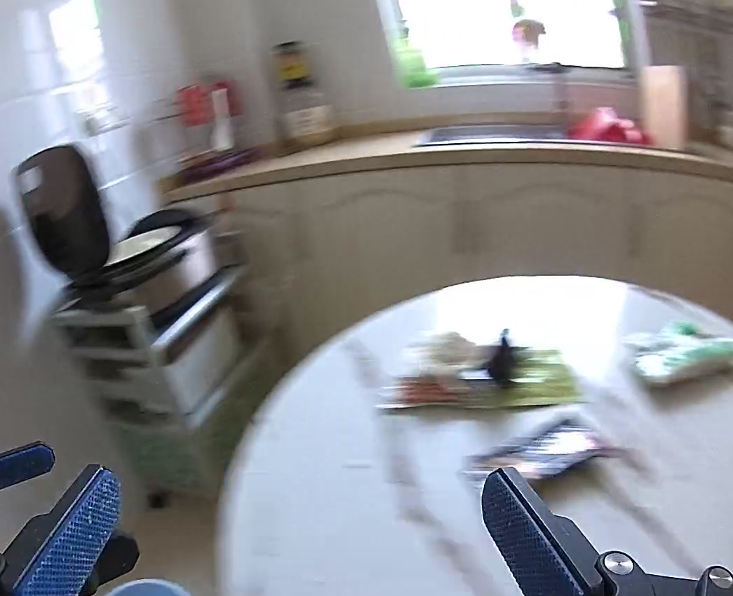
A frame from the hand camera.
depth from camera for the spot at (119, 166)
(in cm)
It's roughly 97.6 cm from the lens.
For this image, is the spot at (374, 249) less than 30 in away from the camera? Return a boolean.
false
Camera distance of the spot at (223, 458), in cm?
Roughly 97.7 cm.
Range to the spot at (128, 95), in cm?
Its depth is about 98.8 cm.
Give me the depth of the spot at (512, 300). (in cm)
It's roughly 46.1 cm from the lens.
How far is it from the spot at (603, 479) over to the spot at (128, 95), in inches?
Around 51.3 in.
